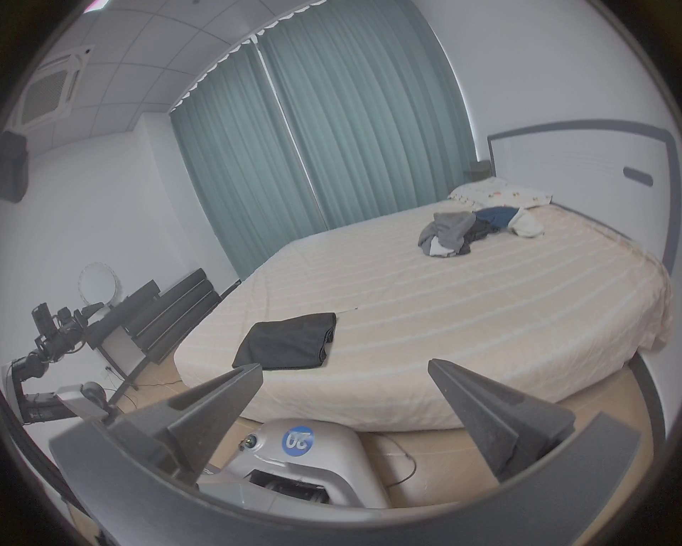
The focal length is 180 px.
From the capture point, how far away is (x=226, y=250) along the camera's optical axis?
245.9 centimetres

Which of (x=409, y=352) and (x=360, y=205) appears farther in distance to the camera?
(x=360, y=205)

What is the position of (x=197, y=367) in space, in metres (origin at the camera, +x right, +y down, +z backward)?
(-0.539, 0.351, -0.537)

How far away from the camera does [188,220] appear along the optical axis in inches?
75.71

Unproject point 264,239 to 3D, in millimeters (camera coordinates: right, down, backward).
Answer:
(-987, -437, -2255)

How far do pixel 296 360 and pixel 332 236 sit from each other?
1.124 metres

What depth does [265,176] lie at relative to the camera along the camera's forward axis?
1843 mm

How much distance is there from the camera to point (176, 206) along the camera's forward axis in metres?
1.765

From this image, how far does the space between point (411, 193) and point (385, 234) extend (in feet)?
3.009

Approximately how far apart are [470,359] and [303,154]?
2041 millimetres

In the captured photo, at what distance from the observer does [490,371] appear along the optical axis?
10.17 inches

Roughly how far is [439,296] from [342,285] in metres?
0.359

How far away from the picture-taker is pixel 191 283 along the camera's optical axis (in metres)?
1.929

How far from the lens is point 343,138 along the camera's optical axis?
1.522 metres

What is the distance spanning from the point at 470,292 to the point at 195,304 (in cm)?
264.9

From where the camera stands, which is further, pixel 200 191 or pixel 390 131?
pixel 200 191

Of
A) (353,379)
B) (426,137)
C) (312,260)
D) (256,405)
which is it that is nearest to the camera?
(353,379)

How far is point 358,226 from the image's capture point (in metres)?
1.502

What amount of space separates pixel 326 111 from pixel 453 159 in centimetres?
129.9

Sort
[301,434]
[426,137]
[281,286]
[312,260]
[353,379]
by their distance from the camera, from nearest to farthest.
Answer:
[353,379] < [301,434] < [281,286] < [312,260] < [426,137]

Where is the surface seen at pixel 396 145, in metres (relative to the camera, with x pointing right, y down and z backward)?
(0.518, -1.192, -1.478)

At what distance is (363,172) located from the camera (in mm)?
1664

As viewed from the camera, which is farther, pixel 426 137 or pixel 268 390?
pixel 426 137
